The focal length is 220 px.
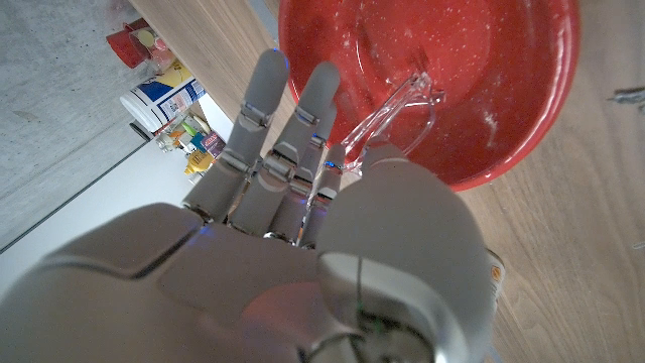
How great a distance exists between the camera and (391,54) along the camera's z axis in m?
0.172

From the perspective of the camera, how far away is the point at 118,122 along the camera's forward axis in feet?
3.716

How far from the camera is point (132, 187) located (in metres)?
1.778

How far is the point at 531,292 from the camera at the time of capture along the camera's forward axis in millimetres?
261

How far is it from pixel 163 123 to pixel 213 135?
34.0 centimetres

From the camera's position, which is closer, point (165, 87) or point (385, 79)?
point (385, 79)

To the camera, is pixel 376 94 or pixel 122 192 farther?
pixel 122 192

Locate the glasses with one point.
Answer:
(398, 112)

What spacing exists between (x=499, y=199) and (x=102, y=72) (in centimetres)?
107.4

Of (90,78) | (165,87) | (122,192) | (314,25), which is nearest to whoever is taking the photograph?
(314,25)

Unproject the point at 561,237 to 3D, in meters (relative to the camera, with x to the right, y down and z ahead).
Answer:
(0.209, 0.040, 0.192)

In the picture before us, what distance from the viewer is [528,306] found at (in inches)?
11.07

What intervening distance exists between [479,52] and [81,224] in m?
2.347

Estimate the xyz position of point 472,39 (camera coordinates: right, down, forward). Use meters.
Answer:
(0.095, -0.084, 0.138)

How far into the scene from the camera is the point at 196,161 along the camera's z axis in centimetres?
103.5

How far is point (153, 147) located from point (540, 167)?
2.321m

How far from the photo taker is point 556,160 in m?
0.156

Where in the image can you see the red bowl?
(514,132)

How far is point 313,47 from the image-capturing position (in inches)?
6.95
